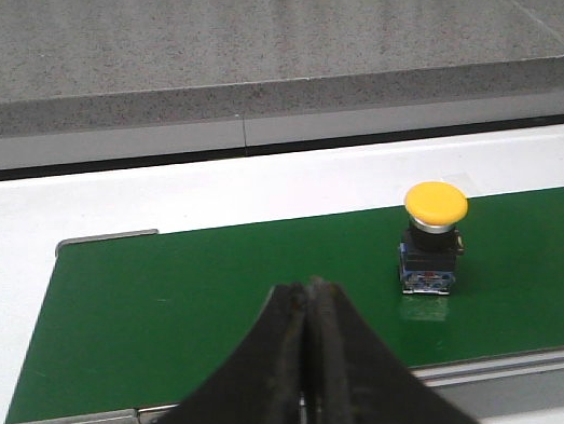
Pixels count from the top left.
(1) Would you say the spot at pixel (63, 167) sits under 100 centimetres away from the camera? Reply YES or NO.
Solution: YES.
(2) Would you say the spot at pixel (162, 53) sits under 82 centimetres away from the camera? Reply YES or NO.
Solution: YES.
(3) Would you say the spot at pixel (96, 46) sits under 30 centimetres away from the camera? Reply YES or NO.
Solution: NO.
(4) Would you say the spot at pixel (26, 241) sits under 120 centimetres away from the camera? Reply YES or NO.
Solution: YES.
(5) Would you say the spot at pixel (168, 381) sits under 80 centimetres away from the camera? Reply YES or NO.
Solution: YES.
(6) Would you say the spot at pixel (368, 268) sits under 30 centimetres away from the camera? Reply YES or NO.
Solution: NO.
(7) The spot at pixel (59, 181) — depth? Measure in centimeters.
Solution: 60.5
